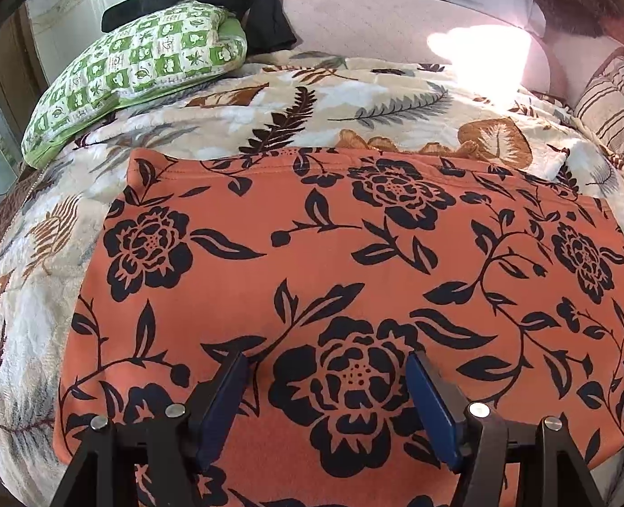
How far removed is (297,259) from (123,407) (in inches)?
4.94

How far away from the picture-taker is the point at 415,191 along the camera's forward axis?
0.580 feet

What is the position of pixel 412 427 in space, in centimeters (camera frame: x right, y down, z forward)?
(4.1, 7.1, 9.2)

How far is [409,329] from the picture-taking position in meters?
0.120

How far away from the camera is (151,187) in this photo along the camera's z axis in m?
0.193

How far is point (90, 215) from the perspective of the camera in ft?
0.719

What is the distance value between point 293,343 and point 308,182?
0.358 feet

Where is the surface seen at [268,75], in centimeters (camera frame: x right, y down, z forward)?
(-8.0, -32.2, 41.9)

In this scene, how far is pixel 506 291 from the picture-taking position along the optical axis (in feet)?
0.421

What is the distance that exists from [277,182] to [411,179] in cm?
9.5

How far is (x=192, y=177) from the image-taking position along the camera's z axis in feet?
0.657

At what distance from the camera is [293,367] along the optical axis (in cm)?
11.3

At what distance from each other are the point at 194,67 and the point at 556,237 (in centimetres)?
52.5

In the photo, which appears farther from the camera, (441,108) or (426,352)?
(441,108)

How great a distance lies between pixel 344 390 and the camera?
0.105 m

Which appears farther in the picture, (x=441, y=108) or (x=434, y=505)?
(x=441, y=108)

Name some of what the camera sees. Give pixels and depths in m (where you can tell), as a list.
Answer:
- leaf-print blanket (280, 104): 0.335 m
- orange flowered cloth (325, 262): 0.145 m
- green checked pillow (145, 67)

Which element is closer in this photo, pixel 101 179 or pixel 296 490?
pixel 296 490
